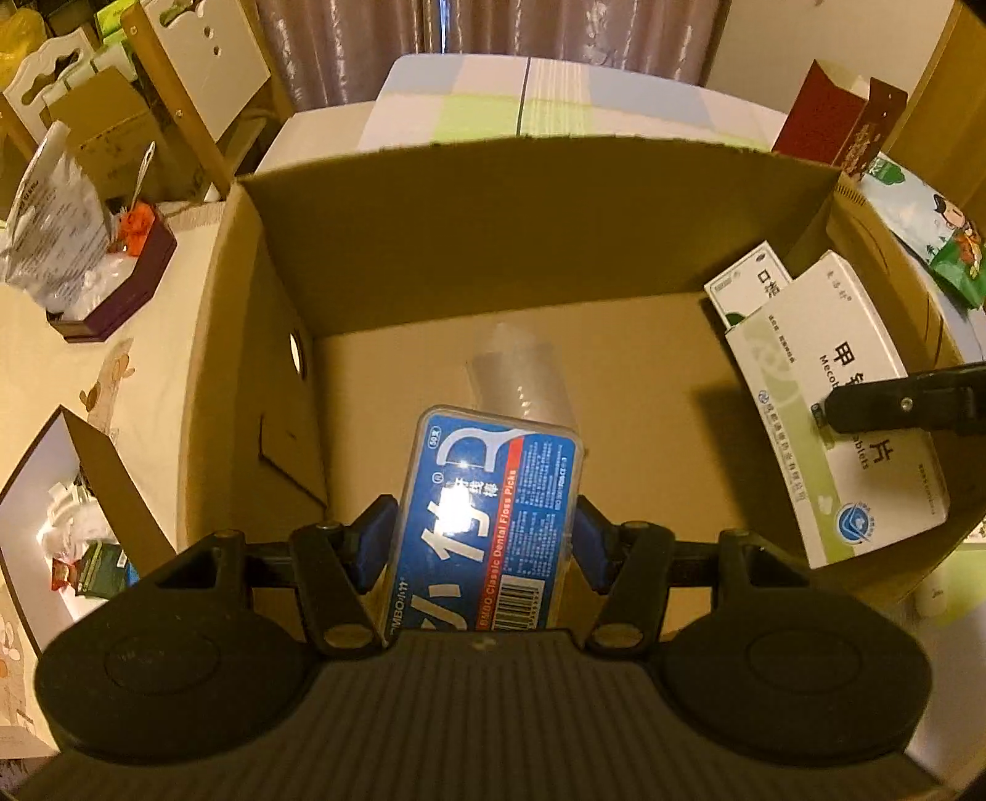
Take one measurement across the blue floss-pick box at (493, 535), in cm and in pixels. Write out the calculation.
Actual size: about 5.1 cm
Endpoints: (398, 520), (569, 547)
Size in pixels = sqrt((569 - 398)^2 + (547 - 520)^2) = 173 px
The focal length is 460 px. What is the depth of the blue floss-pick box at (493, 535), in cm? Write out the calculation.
Distance = focal length * actual size / size in pixels = 460 * 5.1 / 173 = 13.6 cm
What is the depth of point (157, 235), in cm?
62.0
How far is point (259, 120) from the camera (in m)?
0.94
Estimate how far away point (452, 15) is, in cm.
97.9
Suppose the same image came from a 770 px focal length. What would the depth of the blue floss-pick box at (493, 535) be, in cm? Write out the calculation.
Distance = focal length * actual size / size in pixels = 770 * 5.1 / 173 = 22.7 cm
